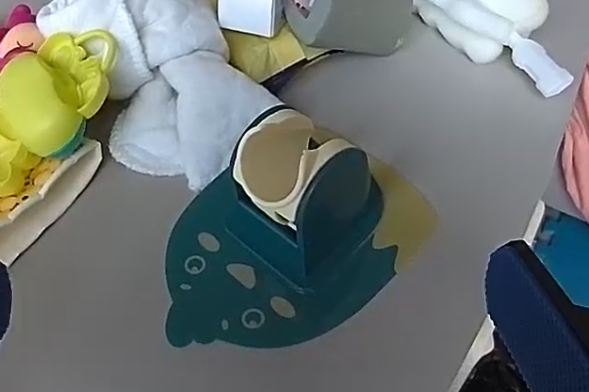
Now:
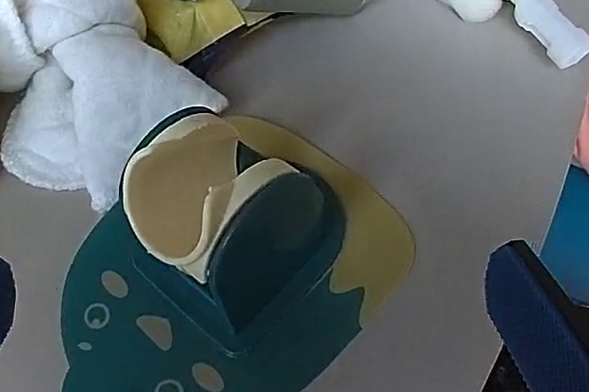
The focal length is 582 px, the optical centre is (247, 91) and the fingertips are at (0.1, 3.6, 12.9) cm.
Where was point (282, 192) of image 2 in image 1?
[347, 162]
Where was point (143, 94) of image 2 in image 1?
[235, 104]
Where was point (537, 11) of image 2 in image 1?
[530, 54]
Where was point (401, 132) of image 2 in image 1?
[424, 141]
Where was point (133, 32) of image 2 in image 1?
[222, 58]
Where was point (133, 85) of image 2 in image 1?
[227, 96]
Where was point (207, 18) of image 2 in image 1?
[278, 52]
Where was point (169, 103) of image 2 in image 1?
[258, 107]
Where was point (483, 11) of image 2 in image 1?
[489, 55]
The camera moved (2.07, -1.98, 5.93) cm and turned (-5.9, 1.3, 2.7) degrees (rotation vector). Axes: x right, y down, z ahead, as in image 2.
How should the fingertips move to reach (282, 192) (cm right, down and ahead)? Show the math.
Match in image 1: (347, 162)
Lens distortion: small
With the camera's turn undone = (347, 162) rotated by (5.9, -1.3, -2.7) degrees = (335, 97)
Parallax in y = 97 − 192 = -95 px
Pixels from centre = 97 − 91 = 6 px
Depth = (focal length × move down − pixels from centre × move ahead) / parallax = (582 × (-1.98) − 6 × 5.93) / (-95) = (-1152.36 − 35.58) / (-95) = -1187.94 / (-95) = 12.5 cm
Right of the camera = (x − centre x) × depth / focal length = (282 − 247) × 12.5 / 582 = 0.8 cm
Down from the camera = (y − centre y) × depth / focal length = (192 − 91) × 12.5 / 582 = 2.2 cm
Offset = (right, down, depth) − fingertips = (0.8, 2.2, 12.5) − (0.1, 3.6, 12.9) = (0.7, -1.4, -0.4) cm
If I closed now, would that point be between the fingertips? maybe
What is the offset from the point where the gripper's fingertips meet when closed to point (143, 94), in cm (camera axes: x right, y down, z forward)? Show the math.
Match in image 1: (235, 104)
Lens distortion: small
With the camera's turn undone = (235, 104) rotated by (5.9, -1.3, -2.7) degrees = (221, 45)
Parallax in x = 221 − 143 = 78 px
Pixels from centre = 221 − 247 = -26 px
Depth = (focal length × move right − pixels from centre × move ahead) / parallax = (582 × 2.07 − (-26) × 5.93) / 78 = (1204.74 − (-154.18)) / 78 = 1358.92 / 78 = 17.4 cm
Right of the camera = (x − centre x) × depth / focal length = (143 − 247) × 17.4 / 582 = -3.1 cm
Down from the camera = (y − centre y) × depth / focal length = (94 − 91) × 17.4 / 582 = 0.1 cm
Offset = (right, down, depth) − fingertips = (-3.1, 0.1, 17.4) − (0.1, 3.6, 12.9) = (-3.2, -3.5, 4.5) cm
If I closed now, would that point be between the fingertips? no
